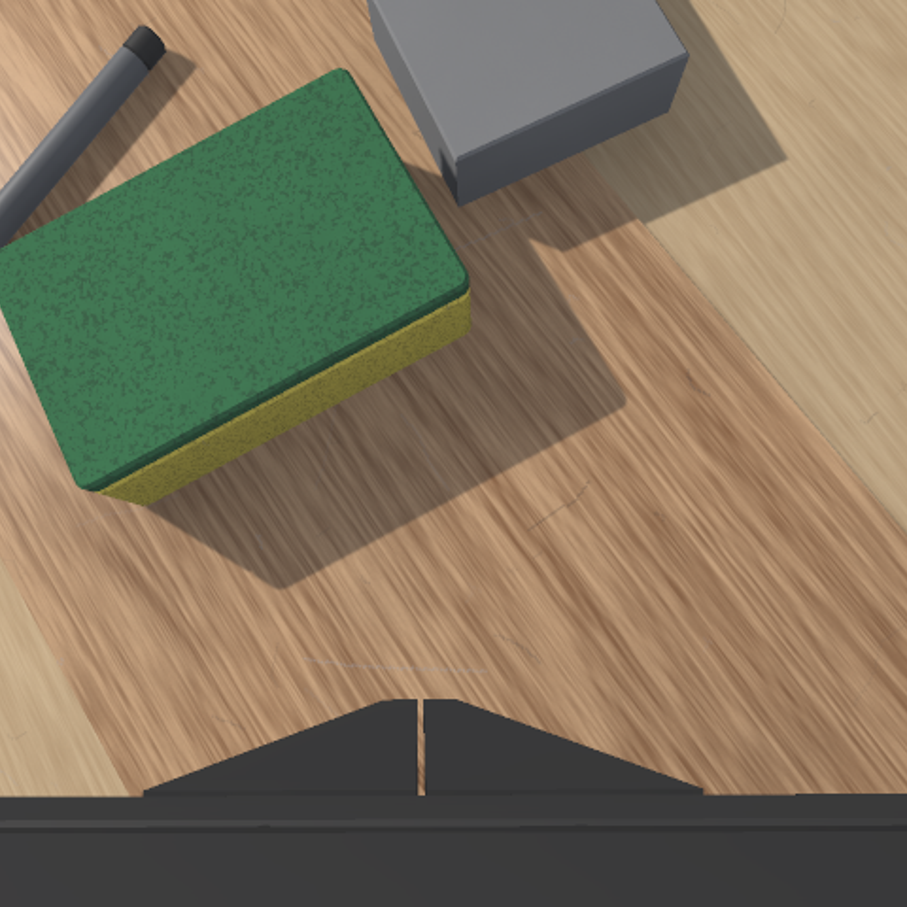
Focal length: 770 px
In the wrist camera, up or down from the end effector centerline, how far is the sponge at pixel (229,293) (cm)? Count up as positive.
=> 8.2
In the wrist camera, up or down from the end effector centerline, how far is the box at pixel (524,80) (cm)? Use signs: + is up.
=> 14.0
In the wrist camera, up or down from the end effector centerline, how far is the pen at pixel (61,148) (cm)? Use signs: + is up.
=> 13.1
In the wrist camera, up or down from the end effector centerline, how far is pixel (172,76) (cm)? Positive means up.
=> 15.8
lateral offset of the sponge at pixel (229,293) from the gripper fingers (cm)? Positive means left.
=> 4.7
from the fingertips, is pixel (777,711) under 22 centimetres away
(Y/N)
=> Y
I'm teleoperating. How do I nudge the gripper in its own frame to get to pixel (777,611) (cm)? Count left and up and forward as positive.
=> (-9.1, 0.2, 6.3)
